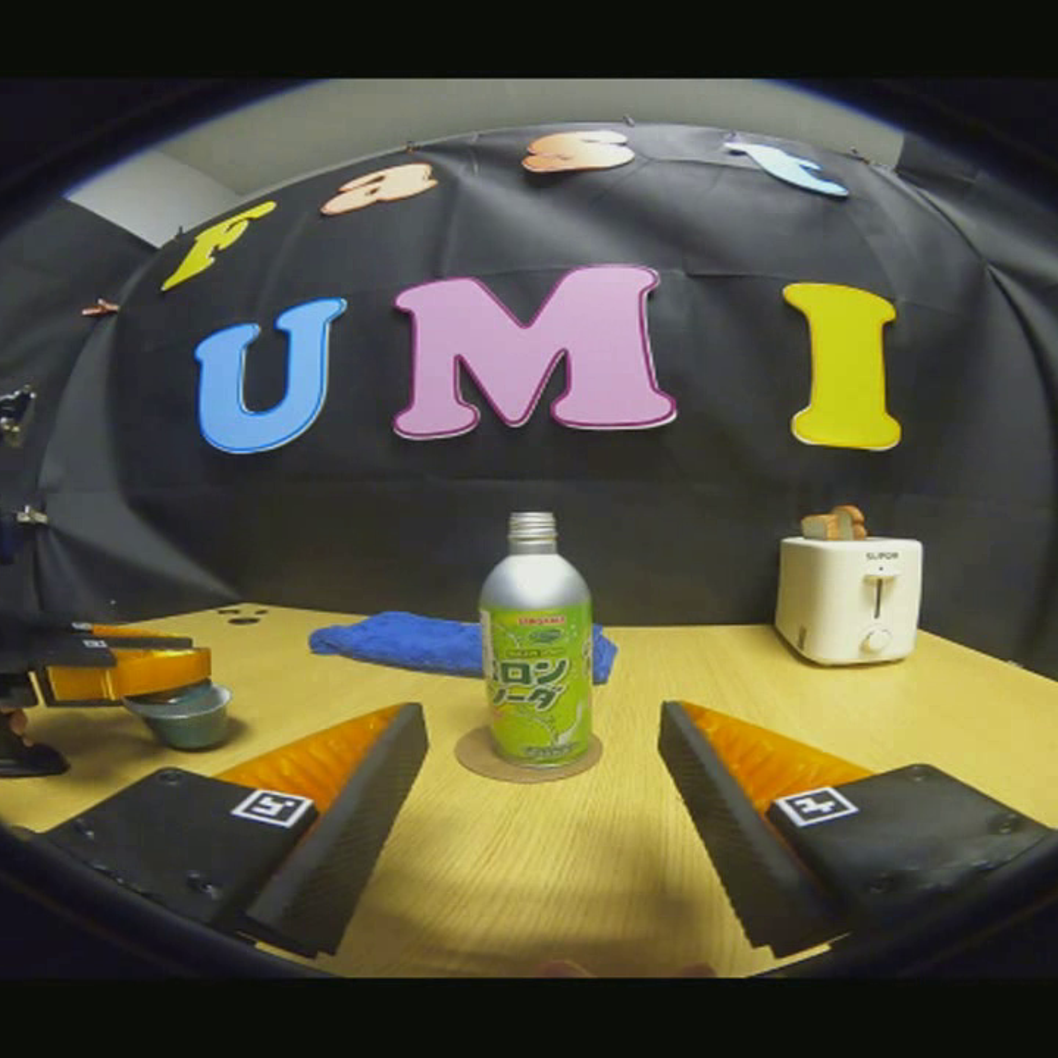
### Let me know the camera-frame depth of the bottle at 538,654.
approximately 256 millimetres

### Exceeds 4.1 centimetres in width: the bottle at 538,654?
yes

